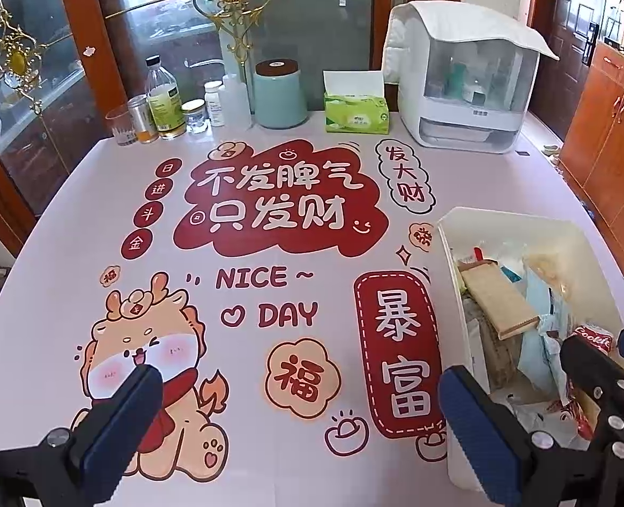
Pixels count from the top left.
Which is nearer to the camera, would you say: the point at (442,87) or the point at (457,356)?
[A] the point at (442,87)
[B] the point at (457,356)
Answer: [B]
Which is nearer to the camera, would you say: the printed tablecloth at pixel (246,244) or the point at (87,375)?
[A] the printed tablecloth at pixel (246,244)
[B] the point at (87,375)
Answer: [B]
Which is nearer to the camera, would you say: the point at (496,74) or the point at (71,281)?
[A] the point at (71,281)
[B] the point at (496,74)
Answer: [A]
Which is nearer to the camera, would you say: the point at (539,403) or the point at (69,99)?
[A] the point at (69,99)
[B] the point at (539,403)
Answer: [B]
